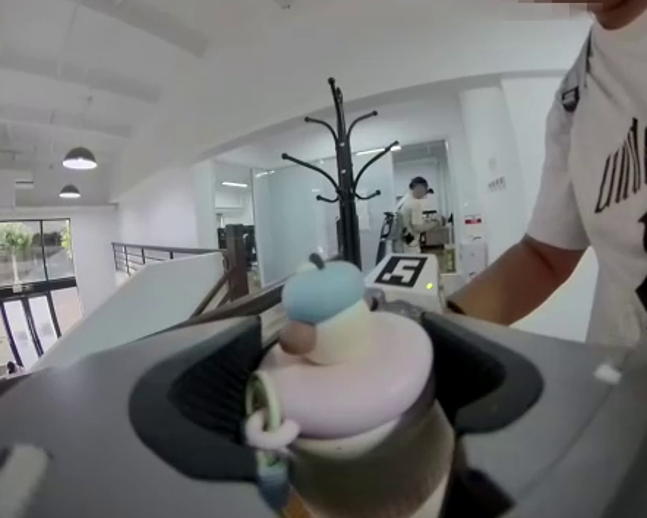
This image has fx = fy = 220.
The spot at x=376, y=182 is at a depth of 131.7 inches.
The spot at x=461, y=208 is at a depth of 103.6 inches.
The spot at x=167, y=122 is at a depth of 103.4 inches.
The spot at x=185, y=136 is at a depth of 95.9 inches.
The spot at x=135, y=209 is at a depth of 159.6 inches.
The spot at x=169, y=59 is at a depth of 76.8 inches.
